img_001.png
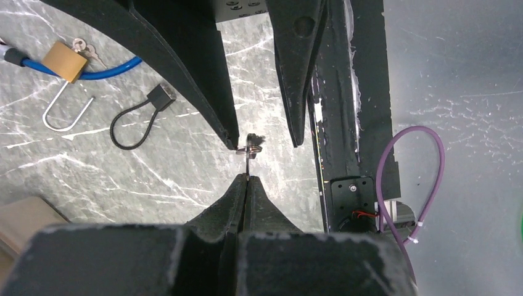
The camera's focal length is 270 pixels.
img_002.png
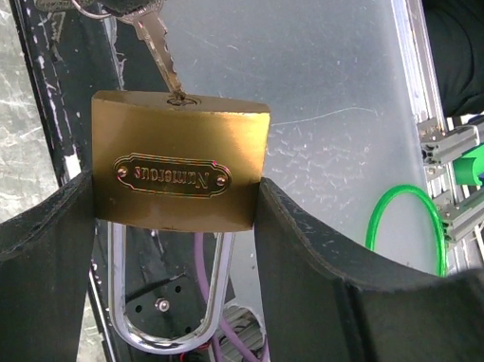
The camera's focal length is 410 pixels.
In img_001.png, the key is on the left.
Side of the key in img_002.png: left.
